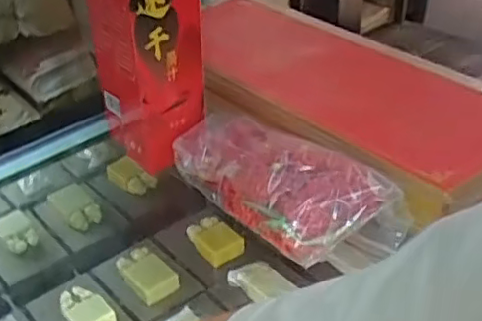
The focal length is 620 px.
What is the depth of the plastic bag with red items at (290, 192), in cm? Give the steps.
Edge pixels: (180, 137), (399, 246)
Actual size: about 22.7 cm
Size in pixels = sqrt((399 - 180)^2 + (246 - 137)^2) = 245 px
Distance = focal length * actual size / size in pixels = 620 * 22.7 / 245 = 57.4 cm
